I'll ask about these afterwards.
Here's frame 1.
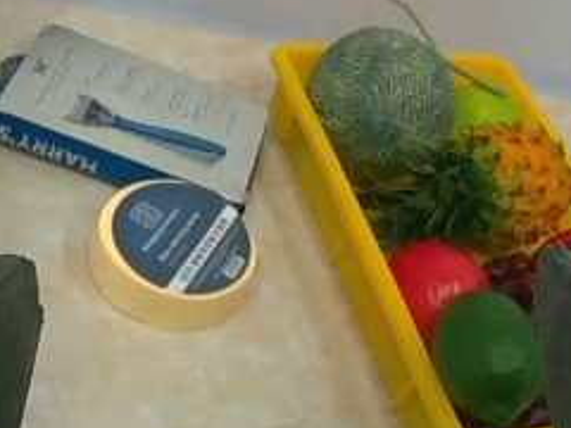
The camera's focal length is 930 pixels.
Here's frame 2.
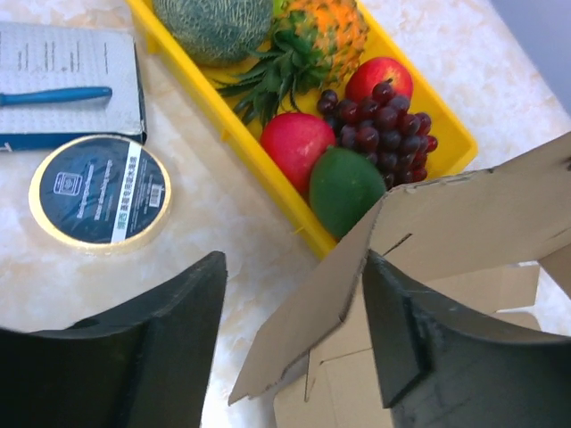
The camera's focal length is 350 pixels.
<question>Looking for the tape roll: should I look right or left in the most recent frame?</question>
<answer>left</answer>
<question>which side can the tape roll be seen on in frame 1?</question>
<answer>left</answer>
